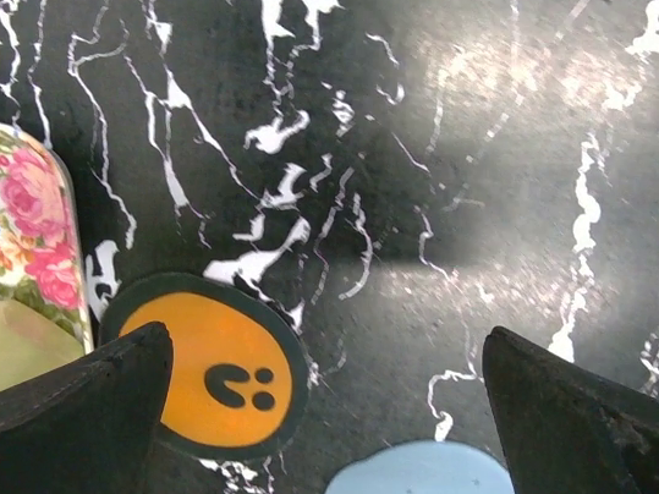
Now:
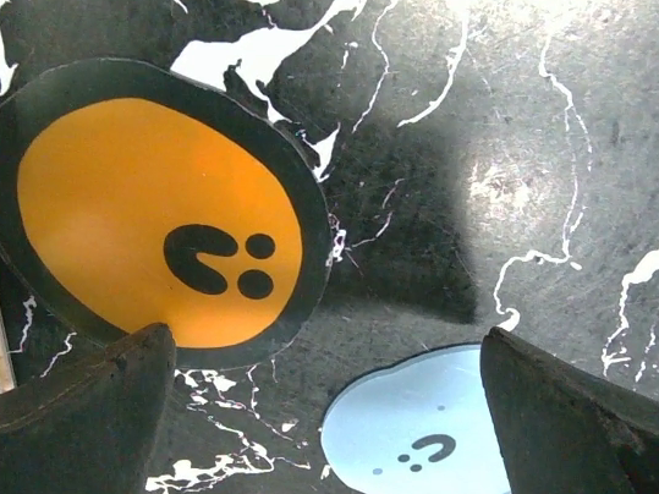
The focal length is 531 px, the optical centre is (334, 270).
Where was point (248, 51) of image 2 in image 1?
[245, 264]
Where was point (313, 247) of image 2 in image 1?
[298, 375]
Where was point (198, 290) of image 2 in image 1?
[227, 405]
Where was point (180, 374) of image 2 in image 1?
[218, 467]
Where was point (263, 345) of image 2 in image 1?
[272, 443]
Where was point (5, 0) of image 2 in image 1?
[116, 250]
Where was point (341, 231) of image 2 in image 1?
[315, 365]
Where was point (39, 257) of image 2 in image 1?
hidden
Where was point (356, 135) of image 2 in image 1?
[315, 306]
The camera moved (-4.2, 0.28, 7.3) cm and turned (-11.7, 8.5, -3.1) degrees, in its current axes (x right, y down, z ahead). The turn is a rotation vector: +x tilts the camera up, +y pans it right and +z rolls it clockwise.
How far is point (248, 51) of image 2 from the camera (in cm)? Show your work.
Same point in image 1: (245, 264)
Lens distortion: small
Corrected for the turn = (245, 264) rotated by (11.7, -8.5, 3.1) degrees = (161, 144)
Disparity in y = 144 - 51 = 93 px
Pixels from centre = 144 - 270 = -126 px
Depth = (focal length × move down - pixels from centre × move ahead) / disparity = (531 × 0.28 - (-126) × 7.3) / 93 = (148.68 - (-919.8)) / 93 = 1068.48 / 93 = 11.5 cm
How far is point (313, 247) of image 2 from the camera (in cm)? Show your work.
Same point in image 1: (298, 375)
Lens distortion: small
Corrected for the turn = (298, 375) rotated by (11.7, -8.5, 3.1) degrees = (216, 262)
Disparity in x = 216 - 313 = -97 px
Pixels from centre = 216 - 334 = -118 px
Depth = (focal length × move right - pixels from centre × move ahead) / disparity = (531 × (-4.2) - (-118) × 7.3) / (-97) = (-2230.2 - (-861.4)) / (-97) = -1368.8 / (-97) = 14.1 cm
